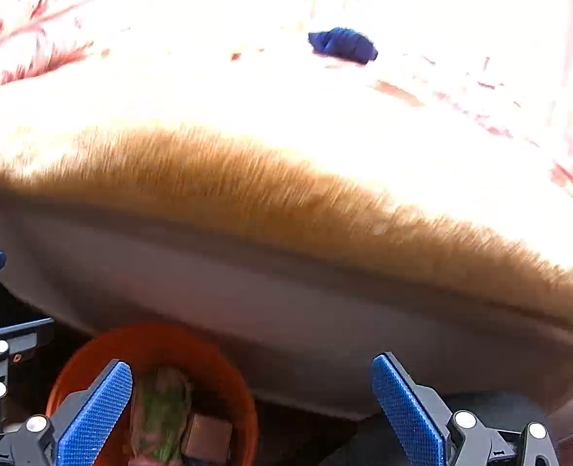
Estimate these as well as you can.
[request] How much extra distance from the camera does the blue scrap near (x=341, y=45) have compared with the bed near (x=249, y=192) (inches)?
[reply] 10.7 inches
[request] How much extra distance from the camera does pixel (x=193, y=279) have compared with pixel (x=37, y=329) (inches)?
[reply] 3.9 inches
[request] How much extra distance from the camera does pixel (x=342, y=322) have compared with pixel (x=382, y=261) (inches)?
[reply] 2.6 inches
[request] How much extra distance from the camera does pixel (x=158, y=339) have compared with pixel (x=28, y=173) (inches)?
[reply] 5.8 inches
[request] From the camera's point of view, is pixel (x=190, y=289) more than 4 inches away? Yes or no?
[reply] Yes
